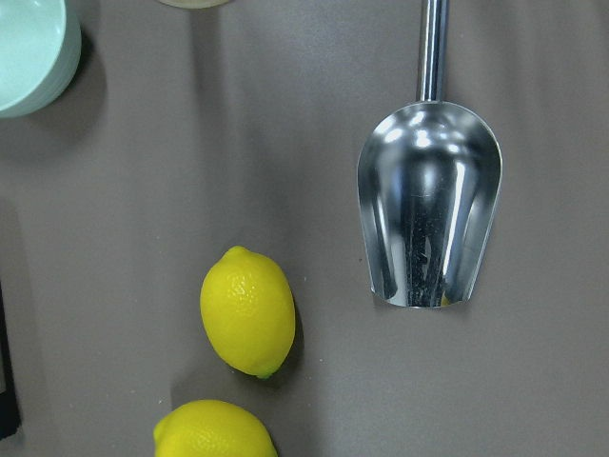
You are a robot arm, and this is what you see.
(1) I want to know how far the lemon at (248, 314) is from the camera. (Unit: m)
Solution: 0.287 meters
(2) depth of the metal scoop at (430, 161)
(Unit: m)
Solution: 0.298 meters
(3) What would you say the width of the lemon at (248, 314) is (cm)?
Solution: 7.0 centimeters
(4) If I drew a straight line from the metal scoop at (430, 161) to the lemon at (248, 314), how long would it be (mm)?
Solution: 159 millimeters
